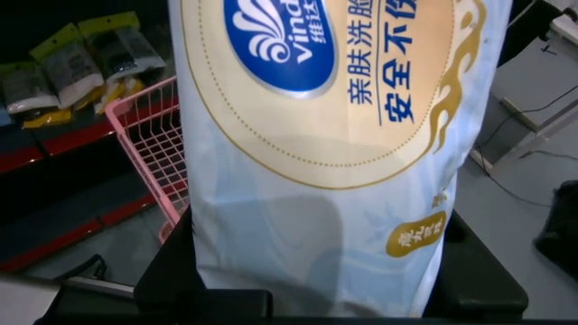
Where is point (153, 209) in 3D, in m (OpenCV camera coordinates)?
(-0.515, 0.185, 1.150)

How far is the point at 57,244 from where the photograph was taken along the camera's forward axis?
3.229ft

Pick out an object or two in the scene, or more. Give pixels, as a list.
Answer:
- white pack (317, 181)

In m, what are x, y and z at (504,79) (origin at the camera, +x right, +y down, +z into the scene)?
(1.586, -0.600, 2.133)

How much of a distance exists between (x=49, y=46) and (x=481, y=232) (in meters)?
1.86

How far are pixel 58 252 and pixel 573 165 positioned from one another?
2731 mm

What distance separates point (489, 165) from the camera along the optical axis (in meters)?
1.62

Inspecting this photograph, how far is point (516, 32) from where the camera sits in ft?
4.81

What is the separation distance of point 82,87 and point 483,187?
1826 millimetres

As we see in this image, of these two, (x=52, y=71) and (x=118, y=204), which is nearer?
(x=52, y=71)

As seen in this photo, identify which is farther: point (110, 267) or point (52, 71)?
point (110, 267)

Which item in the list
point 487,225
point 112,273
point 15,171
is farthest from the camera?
point 487,225

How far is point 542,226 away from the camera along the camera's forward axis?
61.94 inches

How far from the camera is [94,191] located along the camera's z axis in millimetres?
1058

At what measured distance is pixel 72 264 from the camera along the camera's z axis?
3.355 ft

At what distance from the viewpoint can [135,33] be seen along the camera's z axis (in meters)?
0.84

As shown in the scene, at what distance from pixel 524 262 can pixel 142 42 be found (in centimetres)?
187.8

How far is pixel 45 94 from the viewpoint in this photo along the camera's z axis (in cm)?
74.1
